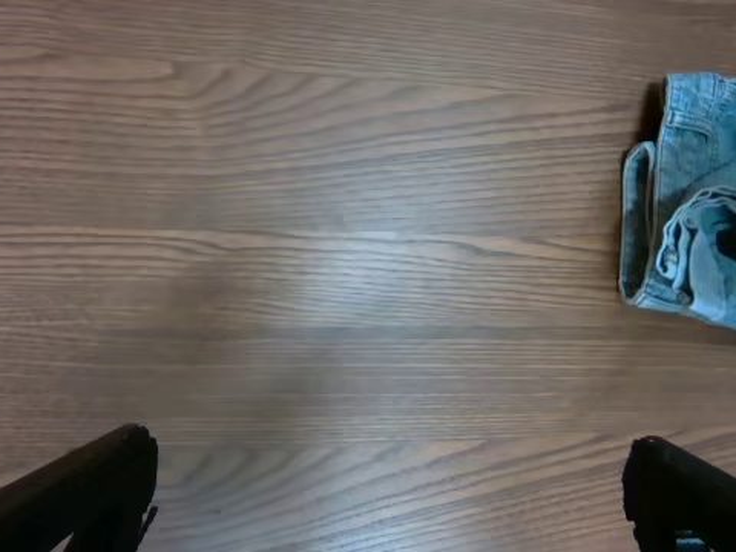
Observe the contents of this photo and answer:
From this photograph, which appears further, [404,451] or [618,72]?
[618,72]

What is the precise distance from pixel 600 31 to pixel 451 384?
327 mm

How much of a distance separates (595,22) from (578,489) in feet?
1.31

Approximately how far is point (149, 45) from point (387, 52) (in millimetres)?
175

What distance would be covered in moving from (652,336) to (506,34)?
28.5 centimetres

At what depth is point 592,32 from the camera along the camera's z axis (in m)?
0.42

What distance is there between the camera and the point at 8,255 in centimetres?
35.4

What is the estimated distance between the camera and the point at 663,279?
37.5cm

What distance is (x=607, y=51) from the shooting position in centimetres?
41.7

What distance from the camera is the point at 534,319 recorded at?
0.40m

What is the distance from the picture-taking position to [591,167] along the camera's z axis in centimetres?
41.3

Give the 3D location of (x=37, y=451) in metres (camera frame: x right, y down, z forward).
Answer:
(-0.228, 0.121, 0.353)

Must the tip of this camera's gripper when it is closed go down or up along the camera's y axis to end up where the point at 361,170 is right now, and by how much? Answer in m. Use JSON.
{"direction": "up", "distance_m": 0.115}

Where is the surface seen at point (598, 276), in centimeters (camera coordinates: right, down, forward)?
(19.6, 0.1, 41.1)

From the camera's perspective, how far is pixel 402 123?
1.286 ft

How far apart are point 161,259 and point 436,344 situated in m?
0.21

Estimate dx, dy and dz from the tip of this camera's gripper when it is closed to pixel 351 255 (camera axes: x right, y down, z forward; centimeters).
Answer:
(-1.6, -5.0, 28.9)

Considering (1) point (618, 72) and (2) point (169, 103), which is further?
(1) point (618, 72)

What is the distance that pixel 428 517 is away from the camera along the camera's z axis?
0.39m

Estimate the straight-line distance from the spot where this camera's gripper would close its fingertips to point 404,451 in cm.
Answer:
31.0

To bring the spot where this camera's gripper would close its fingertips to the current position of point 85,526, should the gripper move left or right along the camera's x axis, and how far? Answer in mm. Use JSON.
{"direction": "left", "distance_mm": 48}

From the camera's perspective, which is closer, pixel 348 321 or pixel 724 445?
pixel 348 321

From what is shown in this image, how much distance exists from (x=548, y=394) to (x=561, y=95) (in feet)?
0.82

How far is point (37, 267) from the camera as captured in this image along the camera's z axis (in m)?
0.36

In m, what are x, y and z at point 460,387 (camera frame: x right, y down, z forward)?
(0.074, 0.089, 0.394)
